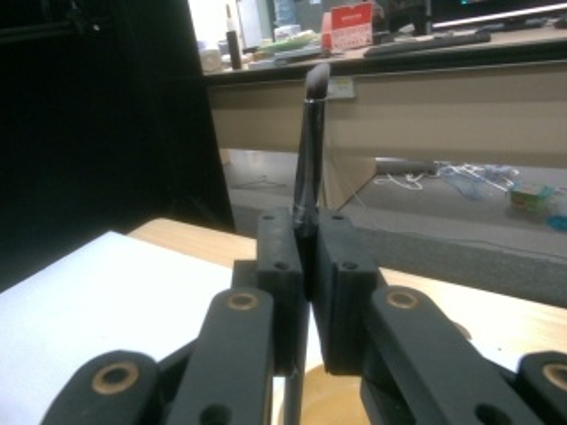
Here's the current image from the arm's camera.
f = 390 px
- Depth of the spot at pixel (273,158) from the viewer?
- 271.7 cm
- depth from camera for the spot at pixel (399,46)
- 144.5 cm
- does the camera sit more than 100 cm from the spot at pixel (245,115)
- yes
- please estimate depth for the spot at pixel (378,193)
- 201.0 cm
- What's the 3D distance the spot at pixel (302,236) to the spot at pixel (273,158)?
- 264.9 cm
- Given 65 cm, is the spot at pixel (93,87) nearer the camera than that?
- no
